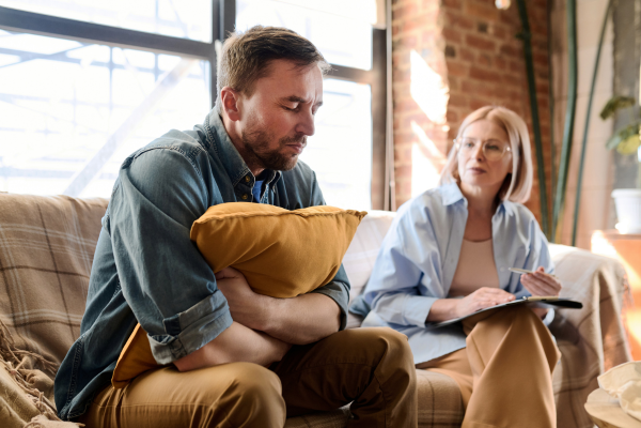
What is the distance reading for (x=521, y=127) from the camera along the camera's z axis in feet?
7.00

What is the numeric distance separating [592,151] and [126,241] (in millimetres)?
3304

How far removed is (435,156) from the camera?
3.10 metres

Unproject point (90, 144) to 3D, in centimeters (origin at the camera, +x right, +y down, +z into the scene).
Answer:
(-100, -30, 240)

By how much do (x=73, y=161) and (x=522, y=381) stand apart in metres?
1.95

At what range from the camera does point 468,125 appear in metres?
2.16

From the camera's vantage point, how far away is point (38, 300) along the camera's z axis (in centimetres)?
147

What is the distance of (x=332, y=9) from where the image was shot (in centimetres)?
307

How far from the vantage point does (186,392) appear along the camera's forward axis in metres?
1.01

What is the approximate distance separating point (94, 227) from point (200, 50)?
4.28 ft

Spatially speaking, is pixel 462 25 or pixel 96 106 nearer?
pixel 96 106

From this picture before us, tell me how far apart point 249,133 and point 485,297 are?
3.00 feet

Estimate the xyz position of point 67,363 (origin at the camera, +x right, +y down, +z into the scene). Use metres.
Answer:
(-0.53, 0.31, 1.14)

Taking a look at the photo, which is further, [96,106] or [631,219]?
[631,219]

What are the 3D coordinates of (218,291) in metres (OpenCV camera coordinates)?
(-0.20, 0.15, 1.07)

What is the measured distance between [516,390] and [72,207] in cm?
138

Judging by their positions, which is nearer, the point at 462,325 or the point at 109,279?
the point at 109,279

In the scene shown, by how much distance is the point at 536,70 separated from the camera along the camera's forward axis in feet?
11.8

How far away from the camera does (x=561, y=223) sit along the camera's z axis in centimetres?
324

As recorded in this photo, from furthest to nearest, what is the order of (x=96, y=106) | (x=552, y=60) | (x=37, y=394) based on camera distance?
(x=552, y=60) → (x=96, y=106) → (x=37, y=394)

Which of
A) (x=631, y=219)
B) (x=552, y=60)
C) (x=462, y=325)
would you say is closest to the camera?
(x=462, y=325)

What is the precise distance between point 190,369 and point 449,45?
2.55 m

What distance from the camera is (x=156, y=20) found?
2.54 meters
